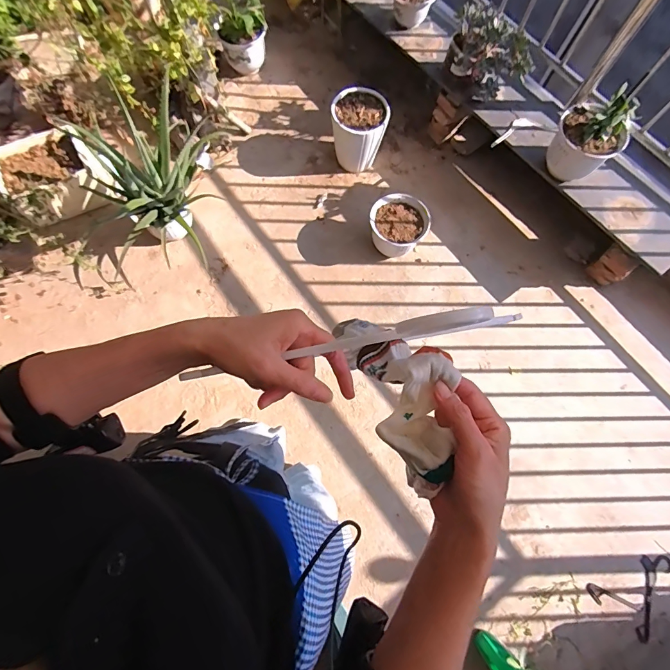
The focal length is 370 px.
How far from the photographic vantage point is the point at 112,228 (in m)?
1.74

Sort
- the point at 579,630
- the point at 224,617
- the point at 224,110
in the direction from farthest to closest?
the point at 224,110 → the point at 579,630 → the point at 224,617

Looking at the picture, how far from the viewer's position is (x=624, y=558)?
1.30 metres

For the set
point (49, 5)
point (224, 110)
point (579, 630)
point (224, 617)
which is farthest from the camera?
point (224, 110)

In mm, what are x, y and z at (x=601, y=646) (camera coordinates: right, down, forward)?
(845, 989, 1187)

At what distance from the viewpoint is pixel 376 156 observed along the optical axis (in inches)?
68.74

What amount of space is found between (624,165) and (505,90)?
0.56 metres

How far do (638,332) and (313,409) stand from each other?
139.4 centimetres

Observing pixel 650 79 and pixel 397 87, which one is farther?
pixel 397 87

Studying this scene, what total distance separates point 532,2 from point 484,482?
2.08 meters

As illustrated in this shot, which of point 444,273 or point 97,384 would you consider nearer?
point 97,384

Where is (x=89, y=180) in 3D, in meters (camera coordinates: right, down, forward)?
(-1.005, -0.632, 1.530)

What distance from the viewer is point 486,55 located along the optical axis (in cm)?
141.6

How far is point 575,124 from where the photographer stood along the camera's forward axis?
1.33m

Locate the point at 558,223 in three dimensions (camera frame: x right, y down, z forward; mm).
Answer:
(997, -496, 1665)

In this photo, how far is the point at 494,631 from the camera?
1.23m

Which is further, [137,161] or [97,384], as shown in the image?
[137,161]

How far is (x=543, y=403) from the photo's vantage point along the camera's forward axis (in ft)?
4.88

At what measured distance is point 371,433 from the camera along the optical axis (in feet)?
4.57

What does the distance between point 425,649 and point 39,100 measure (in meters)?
2.57

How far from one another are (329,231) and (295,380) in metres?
1.50

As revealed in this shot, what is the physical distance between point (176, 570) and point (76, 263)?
1.75 metres

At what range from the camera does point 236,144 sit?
5.939ft
